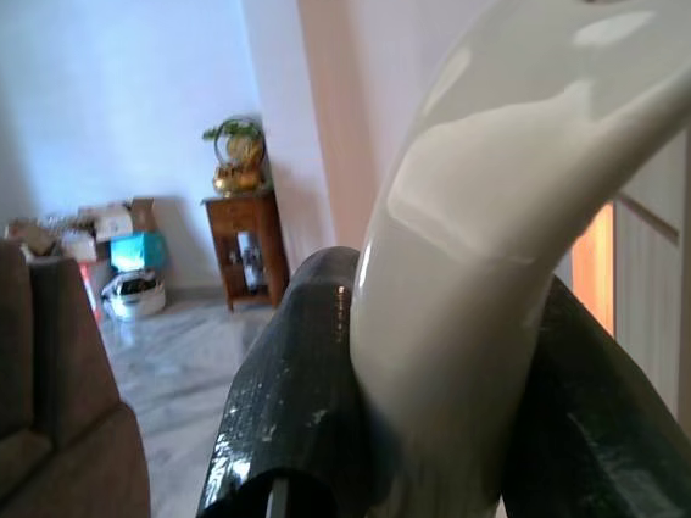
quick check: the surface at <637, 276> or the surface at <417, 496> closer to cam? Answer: The surface at <417, 496>
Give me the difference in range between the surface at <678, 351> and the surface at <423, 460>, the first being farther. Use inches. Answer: Approximately 31 in
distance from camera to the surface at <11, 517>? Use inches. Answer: Approximately 35 in
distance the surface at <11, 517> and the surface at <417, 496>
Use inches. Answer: Approximately 45 in
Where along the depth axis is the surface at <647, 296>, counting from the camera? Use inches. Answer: Approximately 38 in
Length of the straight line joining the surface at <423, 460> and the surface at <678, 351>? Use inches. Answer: Approximately 38 in
